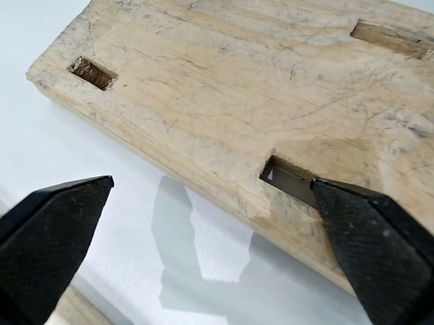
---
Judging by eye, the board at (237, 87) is 10.7 cm from the camera.
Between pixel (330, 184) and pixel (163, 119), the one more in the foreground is pixel (330, 184).
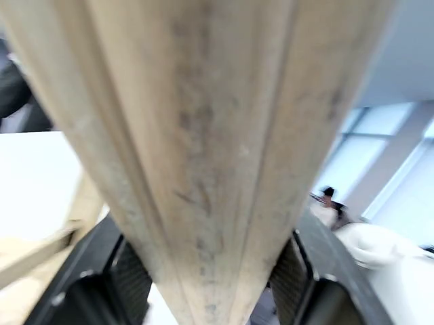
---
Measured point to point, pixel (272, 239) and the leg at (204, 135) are 3.7 cm apart.
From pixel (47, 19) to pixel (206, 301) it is 8.5 cm.
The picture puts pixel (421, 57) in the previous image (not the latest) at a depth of 10.2 cm.
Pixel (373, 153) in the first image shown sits 9.1 cm from the camera.
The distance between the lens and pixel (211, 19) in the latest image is 2.8 cm.
